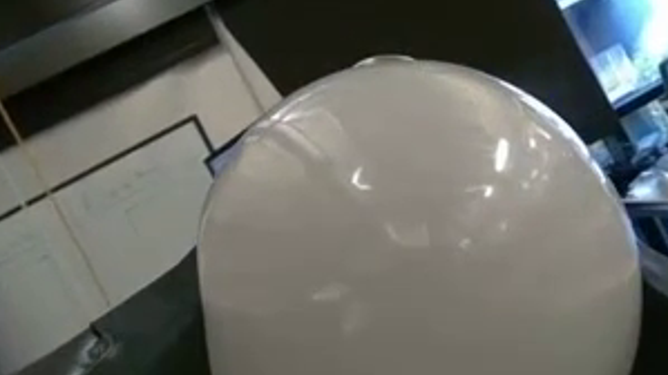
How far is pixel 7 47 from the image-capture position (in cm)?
325.0

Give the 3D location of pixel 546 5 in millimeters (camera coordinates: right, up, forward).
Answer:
(1072, 917, 3553)

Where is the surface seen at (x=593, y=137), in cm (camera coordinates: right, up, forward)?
(129.8, 25.3, 356.3)

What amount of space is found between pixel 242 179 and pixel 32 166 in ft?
11.28

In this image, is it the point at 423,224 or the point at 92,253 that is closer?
the point at 423,224

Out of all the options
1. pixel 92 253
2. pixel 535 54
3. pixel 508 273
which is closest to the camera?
pixel 508 273

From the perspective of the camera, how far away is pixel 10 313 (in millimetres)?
2930

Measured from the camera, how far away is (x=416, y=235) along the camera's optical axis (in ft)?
0.26

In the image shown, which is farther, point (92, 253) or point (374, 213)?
point (92, 253)

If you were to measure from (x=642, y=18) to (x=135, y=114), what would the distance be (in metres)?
2.63

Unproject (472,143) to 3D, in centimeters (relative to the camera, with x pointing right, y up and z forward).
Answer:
(1.6, 0.5, 8.2)

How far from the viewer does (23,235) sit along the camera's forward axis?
2.94 meters

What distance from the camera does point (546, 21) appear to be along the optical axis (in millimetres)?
3550

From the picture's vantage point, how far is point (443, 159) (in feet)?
0.26

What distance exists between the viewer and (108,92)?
332.2 centimetres

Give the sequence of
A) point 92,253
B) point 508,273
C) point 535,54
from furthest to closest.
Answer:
point 535,54 → point 92,253 → point 508,273

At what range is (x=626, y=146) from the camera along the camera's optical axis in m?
3.55

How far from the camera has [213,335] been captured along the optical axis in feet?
0.27

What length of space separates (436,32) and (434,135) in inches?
138.84

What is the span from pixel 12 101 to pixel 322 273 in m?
3.52

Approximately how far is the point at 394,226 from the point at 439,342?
0.043 ft

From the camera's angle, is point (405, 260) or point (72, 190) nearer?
point (405, 260)

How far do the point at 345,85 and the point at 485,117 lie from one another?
0.02 meters
